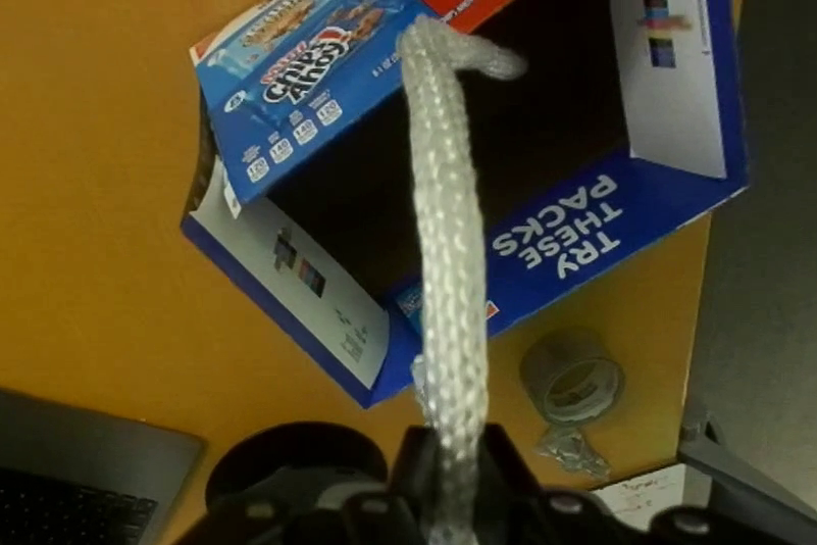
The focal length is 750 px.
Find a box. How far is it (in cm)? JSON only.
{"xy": [607, 134], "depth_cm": 48.5}
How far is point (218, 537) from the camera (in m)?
0.116
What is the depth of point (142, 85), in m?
0.524
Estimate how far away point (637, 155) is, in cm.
44.2
